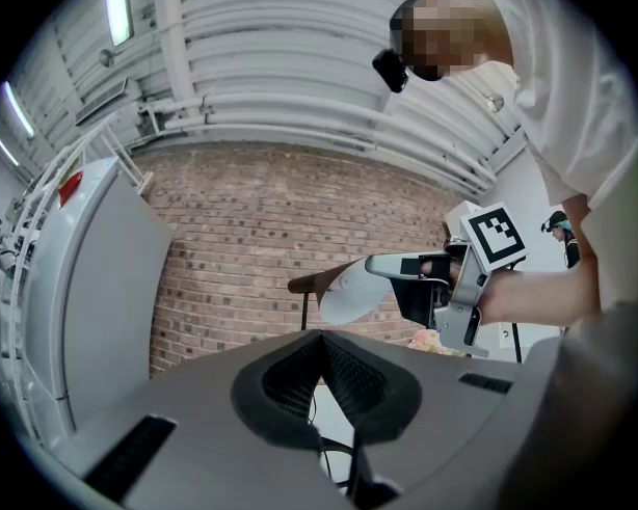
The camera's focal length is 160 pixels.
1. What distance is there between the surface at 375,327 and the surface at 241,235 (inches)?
37.6 inches.
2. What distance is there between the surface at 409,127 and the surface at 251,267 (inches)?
67.0 inches.
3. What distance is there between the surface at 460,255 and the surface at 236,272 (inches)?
35.4 inches.
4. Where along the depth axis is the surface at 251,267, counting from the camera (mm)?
822 millimetres.
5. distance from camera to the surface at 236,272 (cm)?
79.5 centimetres.
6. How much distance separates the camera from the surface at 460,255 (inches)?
5.4 inches.
